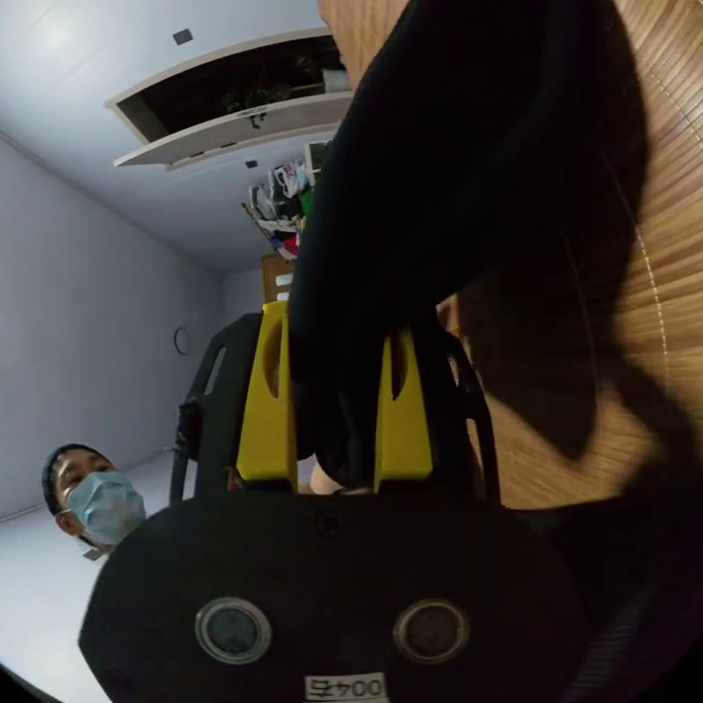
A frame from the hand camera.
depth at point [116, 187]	1.83 meters.
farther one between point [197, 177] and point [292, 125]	Point [197, 177].
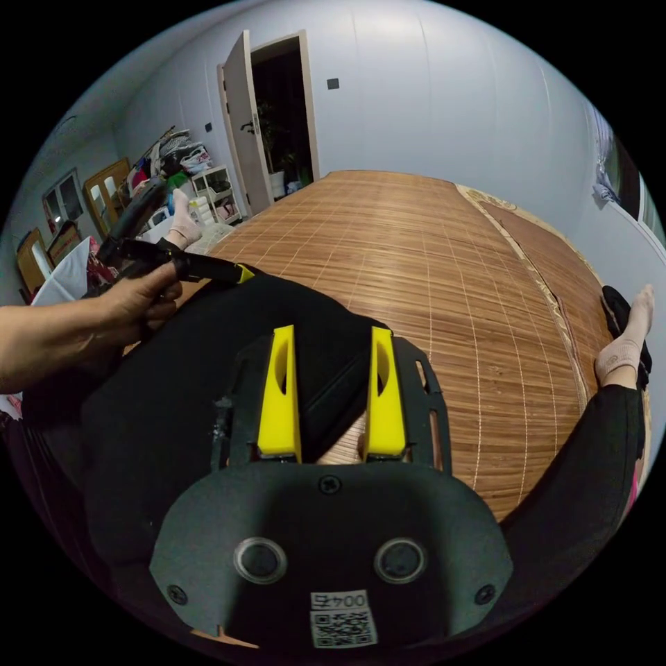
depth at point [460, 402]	0.15 meters.
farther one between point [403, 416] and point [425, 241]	Point [425, 241].
